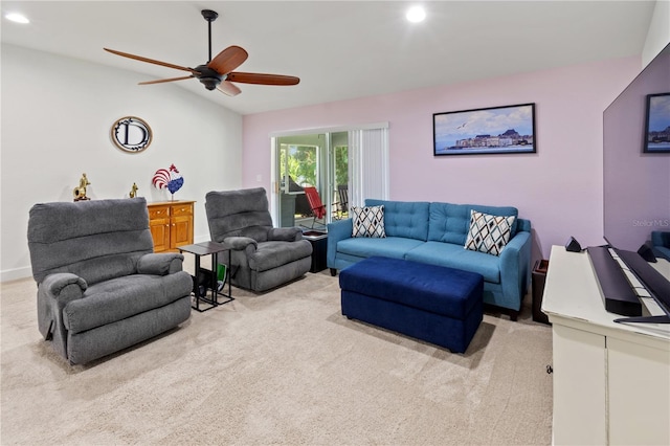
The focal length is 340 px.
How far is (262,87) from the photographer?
514 centimetres

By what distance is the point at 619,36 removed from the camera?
289cm

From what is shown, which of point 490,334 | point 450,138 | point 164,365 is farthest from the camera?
point 450,138

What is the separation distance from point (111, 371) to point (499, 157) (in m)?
4.13

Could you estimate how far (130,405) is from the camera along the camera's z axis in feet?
6.17

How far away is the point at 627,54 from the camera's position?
10.4 feet

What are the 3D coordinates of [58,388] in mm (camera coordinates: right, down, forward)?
(-1651, 989, 2025)

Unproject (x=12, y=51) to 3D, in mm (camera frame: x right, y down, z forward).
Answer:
(-3768, -1997, 3963)

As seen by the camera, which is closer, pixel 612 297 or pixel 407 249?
pixel 612 297

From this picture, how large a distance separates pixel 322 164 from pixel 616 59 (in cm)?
524

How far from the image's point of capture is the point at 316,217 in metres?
6.64

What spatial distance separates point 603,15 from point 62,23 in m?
4.99

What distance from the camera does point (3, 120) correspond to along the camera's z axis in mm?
3951

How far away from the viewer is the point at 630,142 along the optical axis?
166 centimetres

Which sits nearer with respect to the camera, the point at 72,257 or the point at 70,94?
the point at 72,257

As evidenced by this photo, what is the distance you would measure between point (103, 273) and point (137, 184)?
293 cm

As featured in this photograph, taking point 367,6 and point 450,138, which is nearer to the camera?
point 367,6

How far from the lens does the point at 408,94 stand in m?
4.52

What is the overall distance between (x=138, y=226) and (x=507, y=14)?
3626 mm

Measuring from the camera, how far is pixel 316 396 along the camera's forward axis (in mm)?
1960

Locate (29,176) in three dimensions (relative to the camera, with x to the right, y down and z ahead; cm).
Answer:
(-377, -57, 419)

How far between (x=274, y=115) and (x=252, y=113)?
61cm

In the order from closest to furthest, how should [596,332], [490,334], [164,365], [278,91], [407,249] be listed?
[596,332], [164,365], [490,334], [407,249], [278,91]
